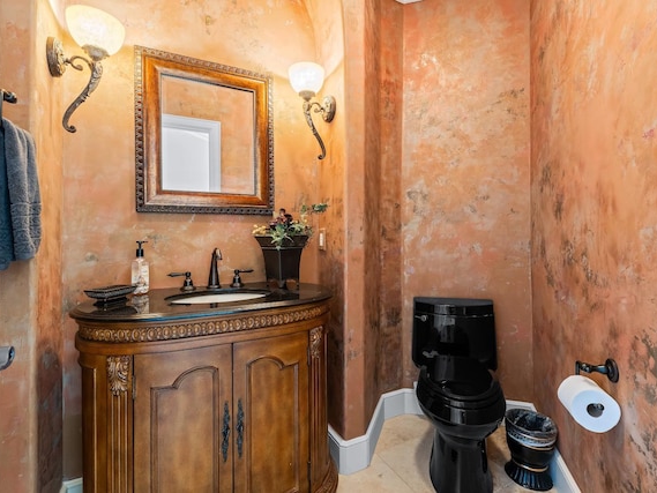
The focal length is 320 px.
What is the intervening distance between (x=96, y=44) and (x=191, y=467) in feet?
5.81

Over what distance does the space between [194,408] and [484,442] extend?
1477 mm

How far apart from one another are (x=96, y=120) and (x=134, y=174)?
0.29 m

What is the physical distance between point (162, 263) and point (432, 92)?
204cm

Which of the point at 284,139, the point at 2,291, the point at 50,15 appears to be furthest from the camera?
the point at 284,139

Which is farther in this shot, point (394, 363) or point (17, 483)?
point (394, 363)

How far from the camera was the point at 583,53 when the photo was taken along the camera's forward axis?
1353mm

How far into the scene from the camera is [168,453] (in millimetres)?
1236

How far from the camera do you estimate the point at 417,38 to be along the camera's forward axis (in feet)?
7.31

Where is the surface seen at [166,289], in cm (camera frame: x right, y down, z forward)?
(-85, 23, 174)

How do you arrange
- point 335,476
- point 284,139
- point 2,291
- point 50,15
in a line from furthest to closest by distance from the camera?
point 284,139, point 335,476, point 50,15, point 2,291

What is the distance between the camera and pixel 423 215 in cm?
225

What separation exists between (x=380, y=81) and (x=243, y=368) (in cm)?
191

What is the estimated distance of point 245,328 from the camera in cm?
134

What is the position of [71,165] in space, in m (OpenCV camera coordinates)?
(-1.21, -0.38, 1.56)

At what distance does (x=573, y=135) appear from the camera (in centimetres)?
147

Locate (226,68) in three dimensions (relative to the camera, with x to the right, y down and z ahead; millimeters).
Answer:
(-573, -1008, 1849)

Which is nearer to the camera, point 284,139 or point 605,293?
point 605,293

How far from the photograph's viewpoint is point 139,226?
170cm

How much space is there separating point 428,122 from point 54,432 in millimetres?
2647

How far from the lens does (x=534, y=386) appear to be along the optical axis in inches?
81.4

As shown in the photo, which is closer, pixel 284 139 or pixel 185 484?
pixel 185 484

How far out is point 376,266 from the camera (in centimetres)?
211
